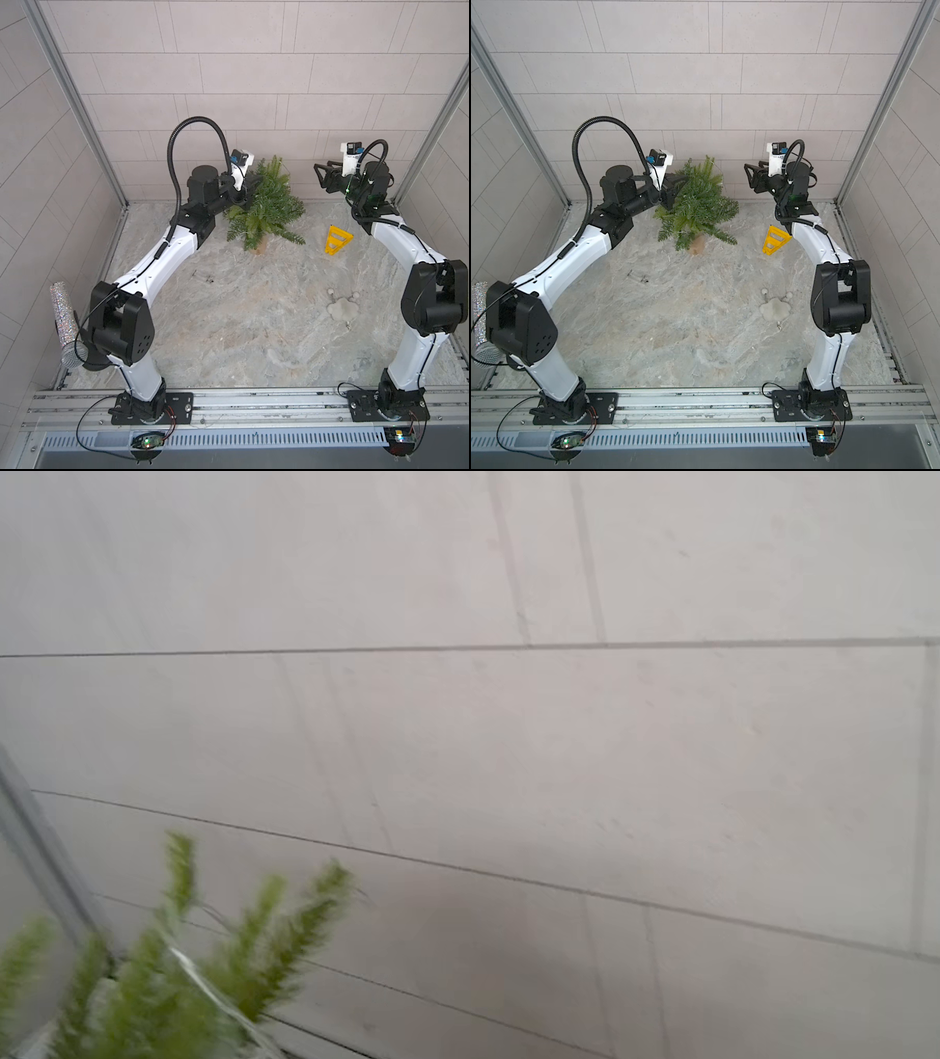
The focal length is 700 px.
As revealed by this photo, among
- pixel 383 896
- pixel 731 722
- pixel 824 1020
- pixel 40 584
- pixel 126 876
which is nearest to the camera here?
pixel 731 722

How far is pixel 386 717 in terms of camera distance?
0.386m

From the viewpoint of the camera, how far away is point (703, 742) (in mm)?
283

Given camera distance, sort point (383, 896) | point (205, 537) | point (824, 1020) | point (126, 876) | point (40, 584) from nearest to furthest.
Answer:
point (824, 1020) < point (205, 537) < point (383, 896) < point (40, 584) < point (126, 876)

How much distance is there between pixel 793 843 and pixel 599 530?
0.475 ft

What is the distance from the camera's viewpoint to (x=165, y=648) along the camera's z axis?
0.475 meters

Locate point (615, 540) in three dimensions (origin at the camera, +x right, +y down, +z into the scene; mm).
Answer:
(57, -80, 262)

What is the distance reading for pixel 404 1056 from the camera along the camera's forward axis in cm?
57.7

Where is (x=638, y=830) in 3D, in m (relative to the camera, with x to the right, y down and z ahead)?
(0.082, 0.030, 0.325)

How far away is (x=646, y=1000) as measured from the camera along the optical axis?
381 mm

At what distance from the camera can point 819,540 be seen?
0.221 metres

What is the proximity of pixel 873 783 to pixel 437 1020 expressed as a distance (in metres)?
0.363

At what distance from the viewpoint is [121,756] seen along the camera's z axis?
0.591m

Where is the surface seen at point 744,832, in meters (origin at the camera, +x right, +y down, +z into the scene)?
(0.121, 0.027, 0.292)

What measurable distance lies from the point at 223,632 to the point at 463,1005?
0.904ft

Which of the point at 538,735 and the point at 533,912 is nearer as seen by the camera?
the point at 538,735

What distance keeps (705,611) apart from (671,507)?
38mm

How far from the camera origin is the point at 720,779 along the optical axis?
28.7 centimetres

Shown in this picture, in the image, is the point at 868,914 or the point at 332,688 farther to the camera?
the point at 332,688

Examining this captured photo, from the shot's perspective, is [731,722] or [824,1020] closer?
[731,722]

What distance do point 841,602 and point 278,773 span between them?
0.353 metres

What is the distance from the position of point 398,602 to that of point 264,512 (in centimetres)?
8.4

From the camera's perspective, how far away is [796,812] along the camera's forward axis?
0.896 feet
